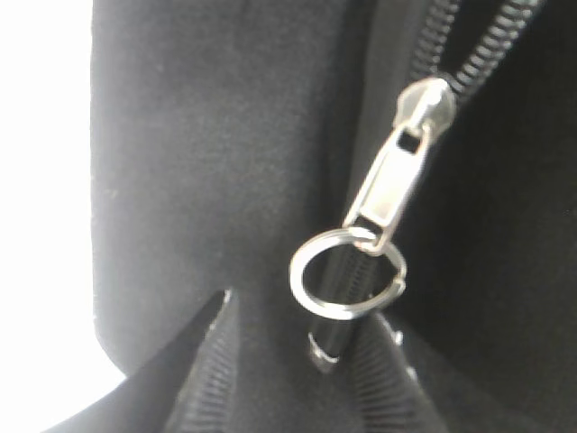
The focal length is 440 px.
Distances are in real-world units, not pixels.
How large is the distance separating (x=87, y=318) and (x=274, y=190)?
111 mm

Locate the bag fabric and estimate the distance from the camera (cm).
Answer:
(208, 162), 11.5 cm

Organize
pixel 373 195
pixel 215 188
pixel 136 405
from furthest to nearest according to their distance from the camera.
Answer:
pixel 215 188 > pixel 373 195 > pixel 136 405

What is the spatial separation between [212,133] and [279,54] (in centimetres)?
2.6

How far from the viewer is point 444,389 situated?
0.07 metres

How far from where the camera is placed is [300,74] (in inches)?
4.26

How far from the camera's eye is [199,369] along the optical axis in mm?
79

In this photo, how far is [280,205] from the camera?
4.58 inches

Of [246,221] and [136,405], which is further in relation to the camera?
[246,221]

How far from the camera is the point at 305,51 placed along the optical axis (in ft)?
0.35

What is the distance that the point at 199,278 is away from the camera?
0.12 meters

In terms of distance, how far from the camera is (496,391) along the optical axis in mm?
104

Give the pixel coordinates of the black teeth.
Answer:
[487, 46]

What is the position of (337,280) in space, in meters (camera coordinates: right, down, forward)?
(0.011, 0.018, 0.102)

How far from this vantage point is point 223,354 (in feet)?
0.31

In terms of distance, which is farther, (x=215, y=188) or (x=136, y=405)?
(x=215, y=188)

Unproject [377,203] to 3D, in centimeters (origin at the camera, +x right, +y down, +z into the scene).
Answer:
(1.8, 0.0, 9.1)

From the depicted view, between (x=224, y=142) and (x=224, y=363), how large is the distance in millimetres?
54
